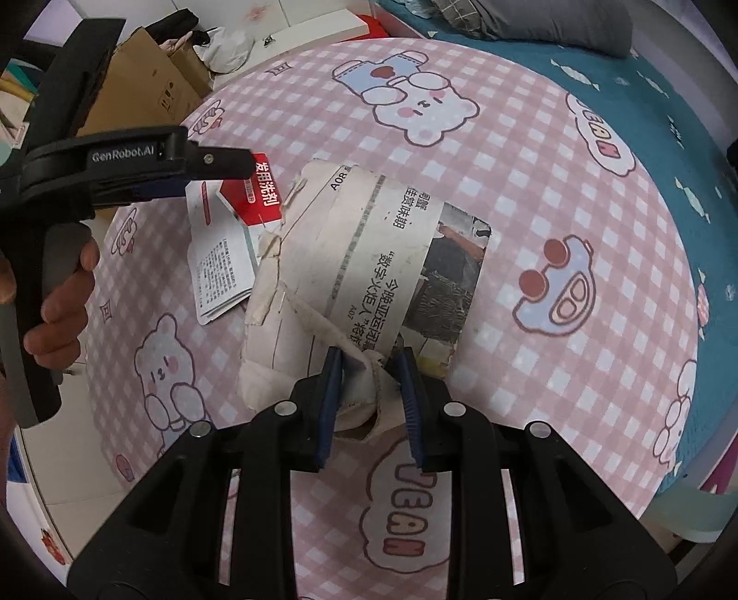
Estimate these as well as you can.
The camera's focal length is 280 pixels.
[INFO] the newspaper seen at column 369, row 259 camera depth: 12.0 cm
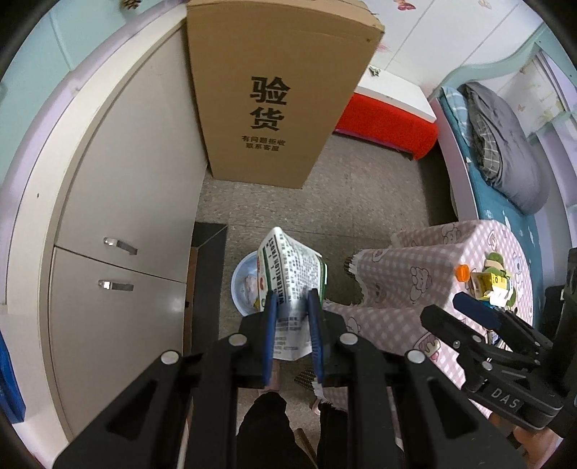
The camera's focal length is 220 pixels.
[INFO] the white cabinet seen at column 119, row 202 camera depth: 29.9 cm
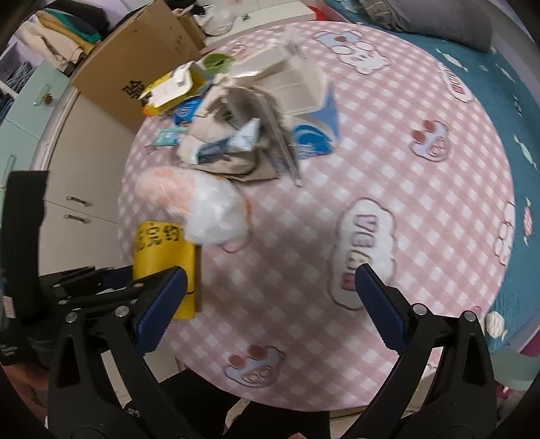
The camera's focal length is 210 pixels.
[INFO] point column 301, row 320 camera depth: 16.0 cm
